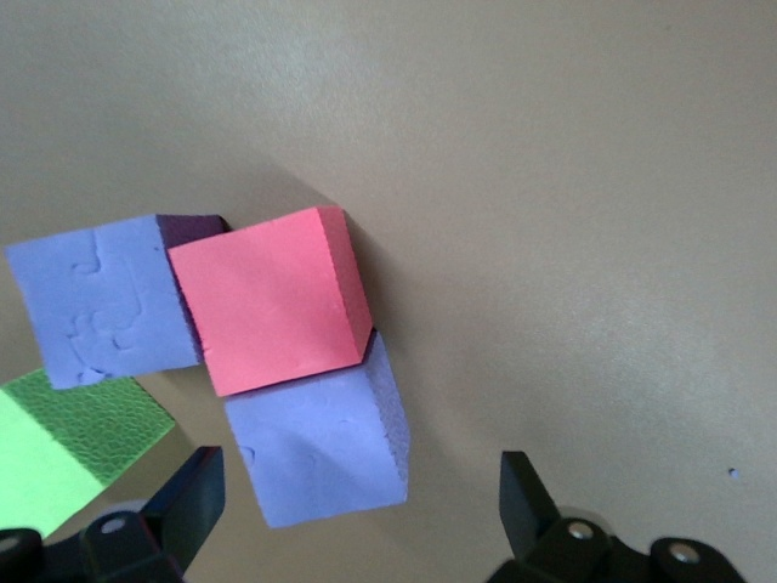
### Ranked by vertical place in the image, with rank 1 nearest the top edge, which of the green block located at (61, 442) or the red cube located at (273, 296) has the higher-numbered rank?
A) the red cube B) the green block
B

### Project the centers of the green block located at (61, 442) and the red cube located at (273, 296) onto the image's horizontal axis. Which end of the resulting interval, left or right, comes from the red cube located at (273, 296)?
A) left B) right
B

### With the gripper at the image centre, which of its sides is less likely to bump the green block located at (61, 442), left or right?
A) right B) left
A

